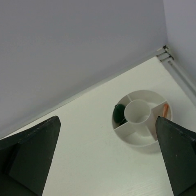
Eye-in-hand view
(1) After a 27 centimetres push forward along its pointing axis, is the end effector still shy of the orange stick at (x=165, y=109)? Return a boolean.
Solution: False
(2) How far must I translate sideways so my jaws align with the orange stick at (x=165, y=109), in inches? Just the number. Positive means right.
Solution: 5.5
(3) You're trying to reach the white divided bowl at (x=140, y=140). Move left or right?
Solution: right
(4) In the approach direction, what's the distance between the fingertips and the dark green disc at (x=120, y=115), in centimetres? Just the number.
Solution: 16.2
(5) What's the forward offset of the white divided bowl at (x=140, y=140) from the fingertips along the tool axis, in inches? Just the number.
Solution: 4.3
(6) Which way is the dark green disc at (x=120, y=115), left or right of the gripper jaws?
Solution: right
